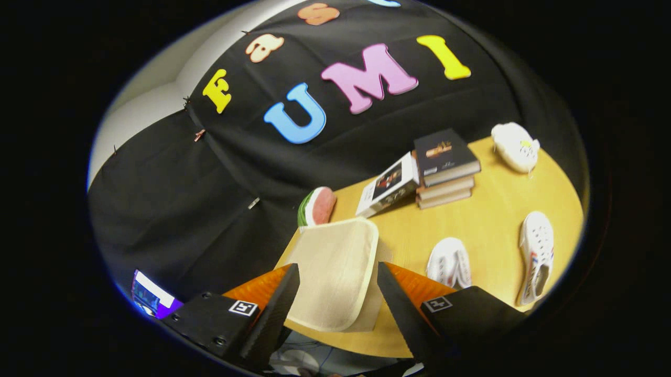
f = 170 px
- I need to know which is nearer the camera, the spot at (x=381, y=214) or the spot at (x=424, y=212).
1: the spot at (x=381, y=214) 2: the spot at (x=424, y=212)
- 2
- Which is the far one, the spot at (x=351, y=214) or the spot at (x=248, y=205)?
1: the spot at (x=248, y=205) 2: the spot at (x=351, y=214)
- 1
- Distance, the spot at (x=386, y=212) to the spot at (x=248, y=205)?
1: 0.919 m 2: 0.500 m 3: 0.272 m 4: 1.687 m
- 1
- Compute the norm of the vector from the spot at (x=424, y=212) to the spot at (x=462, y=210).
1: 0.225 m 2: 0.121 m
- 2
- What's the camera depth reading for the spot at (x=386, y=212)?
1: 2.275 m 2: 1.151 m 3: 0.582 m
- 3
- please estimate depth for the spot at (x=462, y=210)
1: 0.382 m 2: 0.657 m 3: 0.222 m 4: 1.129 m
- 1
